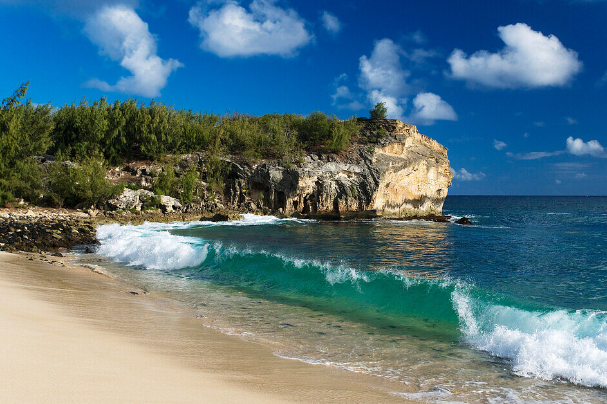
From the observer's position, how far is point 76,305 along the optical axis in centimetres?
782

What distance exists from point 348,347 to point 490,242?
1889cm

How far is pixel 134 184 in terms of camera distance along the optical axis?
123ft

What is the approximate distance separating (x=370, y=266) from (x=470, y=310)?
18.8 ft

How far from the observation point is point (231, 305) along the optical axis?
9.76m

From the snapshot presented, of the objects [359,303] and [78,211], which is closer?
[359,303]

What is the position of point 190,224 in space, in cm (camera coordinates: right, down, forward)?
(-919, 185, 3201)

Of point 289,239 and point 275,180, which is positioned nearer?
point 289,239

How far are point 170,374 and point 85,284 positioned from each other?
7395 millimetres

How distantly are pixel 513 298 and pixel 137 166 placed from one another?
40.6 metres

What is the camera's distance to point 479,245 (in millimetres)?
21574

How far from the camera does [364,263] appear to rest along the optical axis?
15134 millimetres

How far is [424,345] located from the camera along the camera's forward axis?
722 centimetres

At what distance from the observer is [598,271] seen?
1371 centimetres

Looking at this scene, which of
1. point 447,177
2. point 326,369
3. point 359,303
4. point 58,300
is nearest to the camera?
point 326,369

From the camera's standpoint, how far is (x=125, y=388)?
362 centimetres

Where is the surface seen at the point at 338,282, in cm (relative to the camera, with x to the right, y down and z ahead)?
(104, 239, 1172)

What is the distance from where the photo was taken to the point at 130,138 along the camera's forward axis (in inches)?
1750

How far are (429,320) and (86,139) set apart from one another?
142 ft

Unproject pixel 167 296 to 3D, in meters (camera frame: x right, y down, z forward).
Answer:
(-3.56, 2.48, 10.30)

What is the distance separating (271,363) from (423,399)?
2122 mm

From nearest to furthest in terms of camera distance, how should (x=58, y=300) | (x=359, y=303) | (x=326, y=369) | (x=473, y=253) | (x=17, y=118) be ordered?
(x=326, y=369) → (x=58, y=300) → (x=359, y=303) → (x=473, y=253) → (x=17, y=118)

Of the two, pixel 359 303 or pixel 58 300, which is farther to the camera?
pixel 359 303
